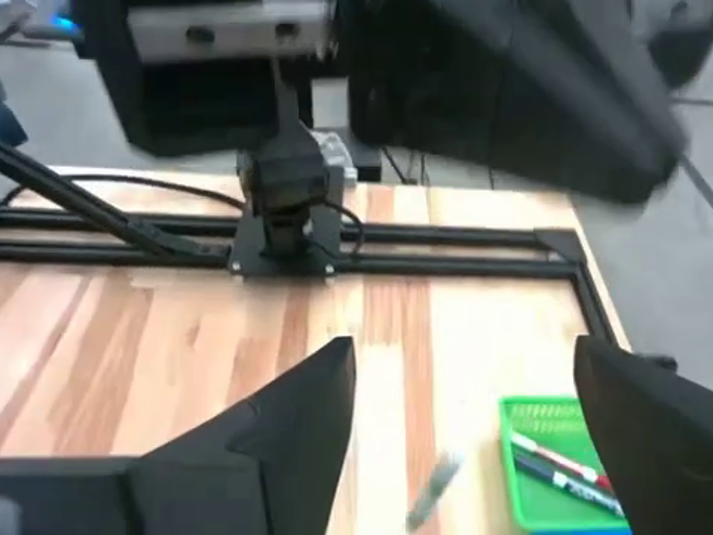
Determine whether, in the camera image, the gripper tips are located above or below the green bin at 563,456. In the camera image, the gripper tips are above the green bin at 563,456.
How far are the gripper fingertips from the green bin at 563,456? It's 16.0 inches.
